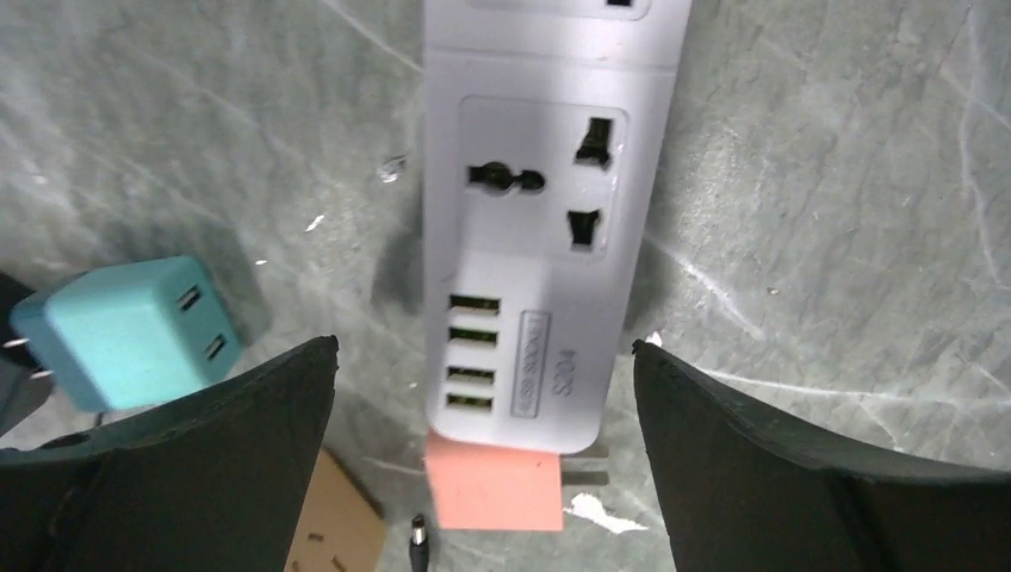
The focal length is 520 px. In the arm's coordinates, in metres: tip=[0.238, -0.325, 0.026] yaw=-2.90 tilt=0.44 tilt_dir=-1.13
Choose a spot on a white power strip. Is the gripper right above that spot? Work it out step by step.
White power strip: at (552, 70)
Spot straight below the gripper: (483, 349)
Offset right in the image ≈ 0.017 m
Offset up in the image ≈ 0.076 m
Image right, in the arm's axes = (cos(yaw), sin(yaw)) = (cos(-2.90), sin(-2.90)) = (-0.971, -0.239)
Image up, in the arm's axes = (-sin(yaw), cos(yaw)) = (0.239, -0.971)
Move = offset right * image right + offset up * image up = 0.017 * (-0.971, -0.239) + 0.076 * (0.239, -0.971) = (0.002, -0.078) m
New position = tip + move = (0.238, -0.325) + (0.002, -0.078) = (0.240, -0.403) m
Distance to move = sqrt(0.002^2 + (-0.078)^2) = 0.078 m
Lined up (within 0.02 m)? 0.078 >= 0.02, so no
